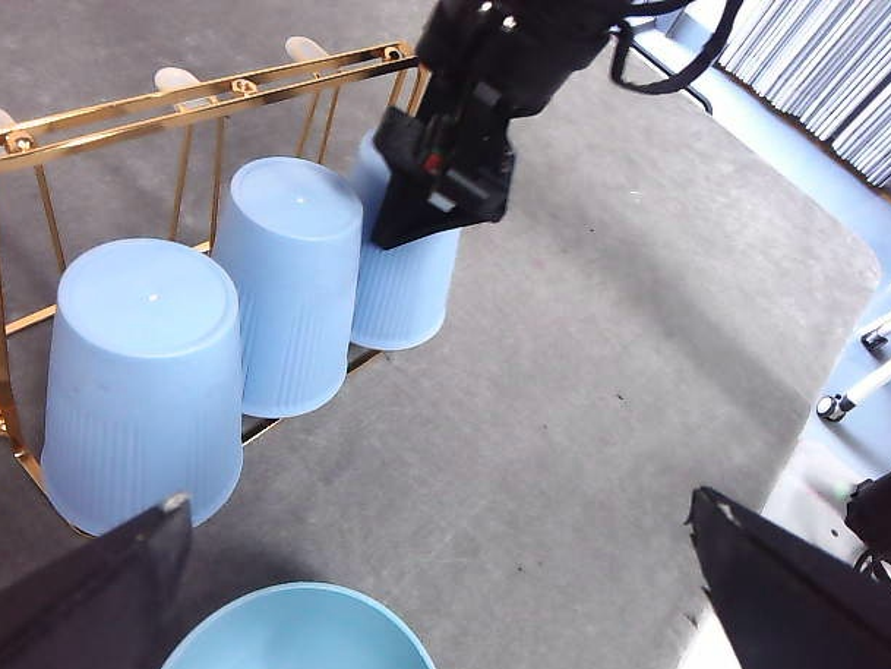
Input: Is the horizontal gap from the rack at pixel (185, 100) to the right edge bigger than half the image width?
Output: yes
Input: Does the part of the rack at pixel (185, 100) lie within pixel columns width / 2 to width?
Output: no
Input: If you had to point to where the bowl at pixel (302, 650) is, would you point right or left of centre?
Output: left
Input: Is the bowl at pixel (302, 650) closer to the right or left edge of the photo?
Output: left
